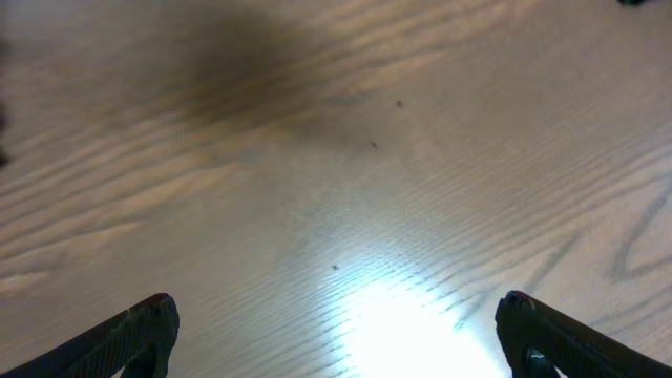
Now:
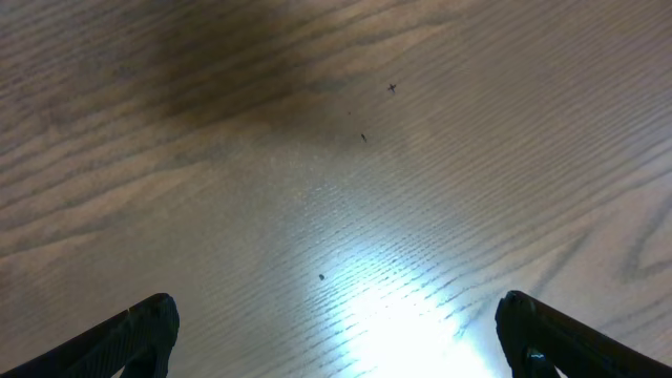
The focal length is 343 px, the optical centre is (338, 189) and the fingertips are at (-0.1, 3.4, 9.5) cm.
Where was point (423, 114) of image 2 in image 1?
[426, 126]
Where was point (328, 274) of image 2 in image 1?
[340, 265]
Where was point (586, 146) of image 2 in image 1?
[573, 157]
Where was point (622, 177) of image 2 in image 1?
[607, 186]
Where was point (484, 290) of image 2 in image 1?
[481, 285]
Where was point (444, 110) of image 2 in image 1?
[445, 123]
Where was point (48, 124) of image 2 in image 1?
[108, 129]
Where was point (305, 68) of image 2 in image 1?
[324, 86]
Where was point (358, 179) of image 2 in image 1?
[368, 181]
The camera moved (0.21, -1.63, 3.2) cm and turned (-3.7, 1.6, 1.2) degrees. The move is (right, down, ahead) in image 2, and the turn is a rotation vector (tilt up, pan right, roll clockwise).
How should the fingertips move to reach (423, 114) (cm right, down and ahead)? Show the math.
In image 1: (426, 126)
Lens distortion: small
Without the rotation = (426, 126) rotated by (3.7, -1.6, -1.2) degrees = (415, 102)
Disparity in y = 102 - 114 = -12 px
Pixels from centre = 102 - 189 = -87 px
Depth = (focal length * move down - pixels from centre * move ahead) / disparity = (343 * (-1.63) - (-87) * 3.2) / (-12) = (-559.09 - (-278.4)) / (-12) = -280.69 / (-12) = 23.4 cm
Right of the camera = (x - centre x) * depth / focal length = (423 - 338) * 23.4 / 343 = 5.8 cm
Down from the camera = (y - centre y) * depth / focal length = (114 - 189) * 23.4 / 343 = -5.1 cm
Offset = (right, down, depth) - fingertips = (5.8, -5.1, 23.4) - (-0.1, 3.4, 9.5) = (5.9, -8.5, 13.9) cm
Between the fingers? no
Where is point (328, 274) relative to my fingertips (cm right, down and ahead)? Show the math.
In image 1: (340, 265)
Lens distortion: small
Without the rotation = (340, 265) rotated by (3.7, -1.6, -1.2) degrees = (332, 242)
Disparity in y = 242 - 274 = -32 px
Pixels from centre = 242 - 189 = 53 px
Depth = (focal length * move down - pixels from centre * move ahead) / disparity = (343 * (-1.63) - 53 * 3.2) / (-32) = (-559.09 - 169.6) / (-32) = -728.69 / (-32) = 22.8 cm
Right of the camera = (x - centre x) * depth / focal length = (328 - 338) * 22.8 / 343 = -0.7 cm
Down from the camera = (y - centre y) * depth / focal length = (274 - 189) * 22.8 / 343 = 5.7 cm
Offset = (right, down, depth) - fingertips = (-0.7, 5.7, 22.8) - (-0.1, 3.4, 9.5) = (-0.6, 2.3, 13.3) cm
Between the fingers? no
